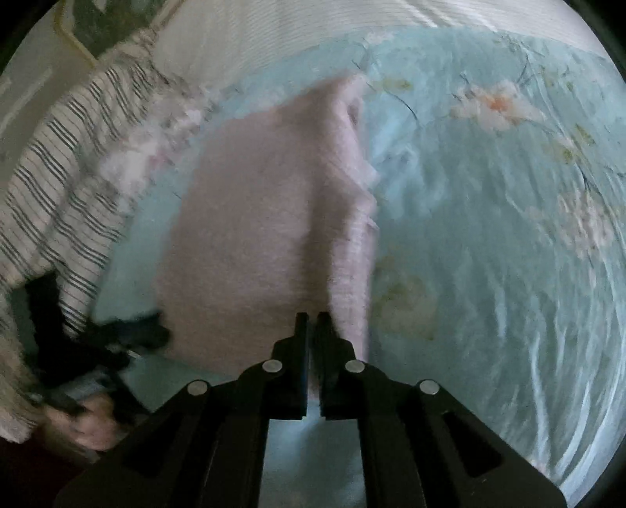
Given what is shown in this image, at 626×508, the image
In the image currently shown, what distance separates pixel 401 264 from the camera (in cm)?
13.8

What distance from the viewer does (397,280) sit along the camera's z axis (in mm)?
134

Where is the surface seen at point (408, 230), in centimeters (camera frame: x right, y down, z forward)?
(6.3, -1.9, 14.8)

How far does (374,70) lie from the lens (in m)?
0.260

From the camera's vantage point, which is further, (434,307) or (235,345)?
(235,345)

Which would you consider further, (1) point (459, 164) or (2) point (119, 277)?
(2) point (119, 277)

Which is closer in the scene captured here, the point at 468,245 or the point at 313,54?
the point at 468,245

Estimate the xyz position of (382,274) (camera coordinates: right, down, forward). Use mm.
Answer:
(43, 9, 143)

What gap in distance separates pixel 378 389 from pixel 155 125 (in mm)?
768

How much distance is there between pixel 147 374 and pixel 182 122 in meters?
0.625

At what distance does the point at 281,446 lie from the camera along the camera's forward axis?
116 millimetres

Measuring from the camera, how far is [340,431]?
0.104 meters

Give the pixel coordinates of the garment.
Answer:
(266, 242)

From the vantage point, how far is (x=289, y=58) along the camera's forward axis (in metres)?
0.404

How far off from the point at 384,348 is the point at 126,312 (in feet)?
1.177

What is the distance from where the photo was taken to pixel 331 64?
1.031 feet

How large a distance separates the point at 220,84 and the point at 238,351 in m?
0.699

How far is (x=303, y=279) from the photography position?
16.4cm
